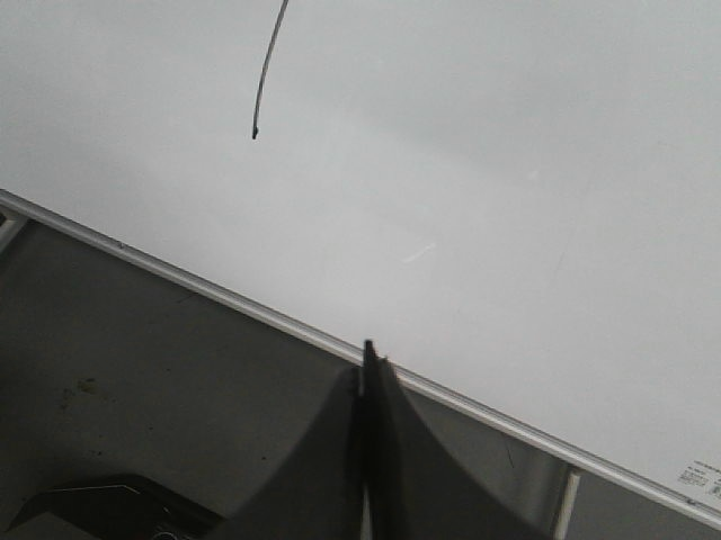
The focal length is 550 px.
Quick one: depth of the spot at (x=233, y=331)?
A) 73 centimeters B) 207 centimeters C) 123 centimeters
-> C
What depth would a depth sensor at the camera report for the spot at (x=499, y=415)?
A) 29 centimeters B) 47 centimeters C) 19 centimeters
-> B
In terms of distance from the camera, by what margin does the spot at (x=631, y=224) exceed the spot at (x=352, y=453)?
A) 28 centimeters B) 14 centimeters C) 7 centimeters
-> A
depth of the spot at (x=515, y=26)
A) 93 centimeters B) 19 centimeters C) 32 centimeters D) 55 centimeters
-> C
What distance separates the spot at (x=224, y=371) from the camera?
A) 55 centimeters B) 81 centimeters C) 119 centimeters
-> C
Find the depth of the spot at (x=506, y=500).
A) 215 centimeters B) 110 centimeters
-> B
